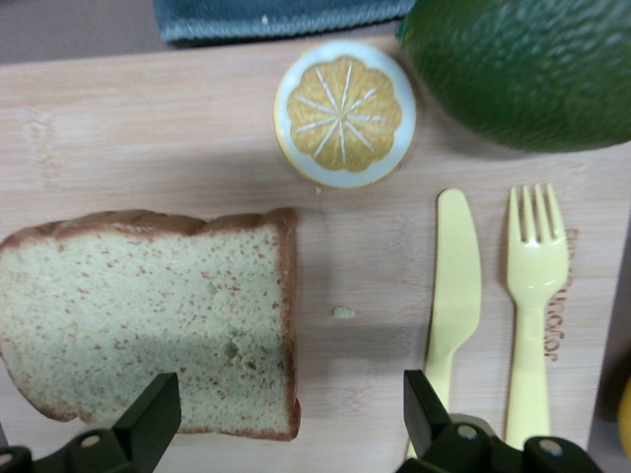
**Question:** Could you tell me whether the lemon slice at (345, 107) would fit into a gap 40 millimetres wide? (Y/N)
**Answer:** N

